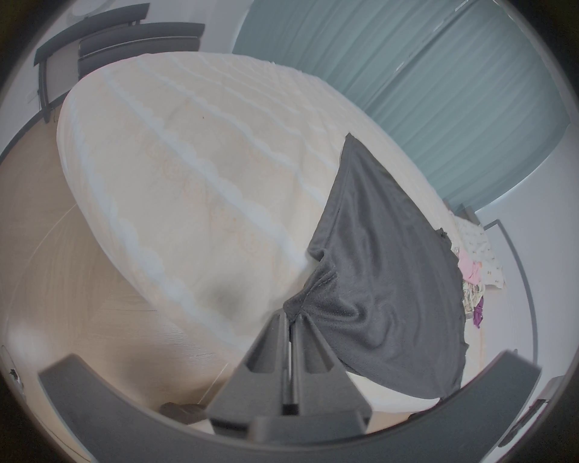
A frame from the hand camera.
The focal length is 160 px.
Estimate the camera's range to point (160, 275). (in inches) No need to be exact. 3 inches
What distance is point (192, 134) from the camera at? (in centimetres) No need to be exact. 12 centimetres
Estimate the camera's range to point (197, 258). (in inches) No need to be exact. 3 inches
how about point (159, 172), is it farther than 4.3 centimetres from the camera Yep
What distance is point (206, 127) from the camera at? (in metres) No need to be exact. 0.13 metres
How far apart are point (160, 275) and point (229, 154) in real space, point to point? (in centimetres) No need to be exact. 11 centimetres
